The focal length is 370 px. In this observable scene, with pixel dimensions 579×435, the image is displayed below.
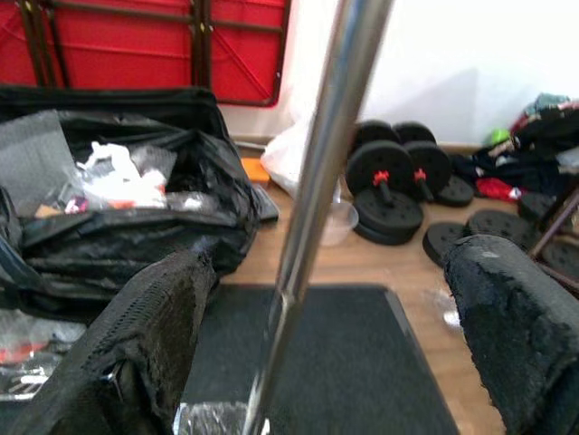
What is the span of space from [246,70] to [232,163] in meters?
0.48

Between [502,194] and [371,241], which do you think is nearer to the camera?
[371,241]

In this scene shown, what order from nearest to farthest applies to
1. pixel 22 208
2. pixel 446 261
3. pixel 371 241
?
pixel 446 261 < pixel 22 208 < pixel 371 241

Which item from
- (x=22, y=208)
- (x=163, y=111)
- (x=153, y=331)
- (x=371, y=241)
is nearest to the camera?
(x=153, y=331)

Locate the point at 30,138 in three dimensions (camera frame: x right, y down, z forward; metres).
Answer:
(-0.467, -0.130, 0.660)

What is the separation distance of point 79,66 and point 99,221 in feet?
2.08

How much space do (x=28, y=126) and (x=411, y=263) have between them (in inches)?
35.05

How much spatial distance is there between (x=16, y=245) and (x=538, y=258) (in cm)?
101.7

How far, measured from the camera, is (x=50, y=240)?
55.8 centimetres

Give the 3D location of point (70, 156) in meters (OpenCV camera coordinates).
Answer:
(-0.441, -0.108, 0.736)

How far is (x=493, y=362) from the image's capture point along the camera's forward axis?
0.08 m

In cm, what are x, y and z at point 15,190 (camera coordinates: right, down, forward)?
(-47.0, -3.4, 62.9)

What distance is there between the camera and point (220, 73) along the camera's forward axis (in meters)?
1.08

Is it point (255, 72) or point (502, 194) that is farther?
point (502, 194)

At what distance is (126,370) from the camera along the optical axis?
0.200 feet

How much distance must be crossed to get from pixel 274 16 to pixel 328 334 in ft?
2.78

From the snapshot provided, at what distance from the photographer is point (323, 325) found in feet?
2.50

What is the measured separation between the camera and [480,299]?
0.08 meters

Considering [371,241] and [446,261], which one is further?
[371,241]

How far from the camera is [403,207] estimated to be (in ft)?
3.43

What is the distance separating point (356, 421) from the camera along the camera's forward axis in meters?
0.61

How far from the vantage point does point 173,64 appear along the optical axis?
1.04 metres

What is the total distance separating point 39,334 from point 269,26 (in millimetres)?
915
